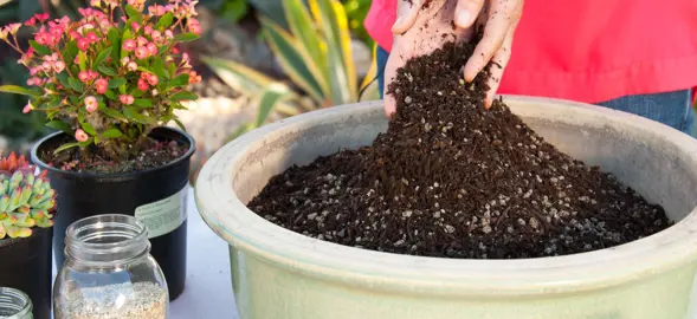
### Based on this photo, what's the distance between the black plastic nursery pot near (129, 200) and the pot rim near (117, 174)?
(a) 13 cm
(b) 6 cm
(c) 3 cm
(c) 3 cm

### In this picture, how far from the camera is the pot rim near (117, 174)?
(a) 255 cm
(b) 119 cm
(b) 119 cm

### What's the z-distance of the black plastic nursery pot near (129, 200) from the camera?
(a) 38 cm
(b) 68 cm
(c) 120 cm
(c) 120 cm

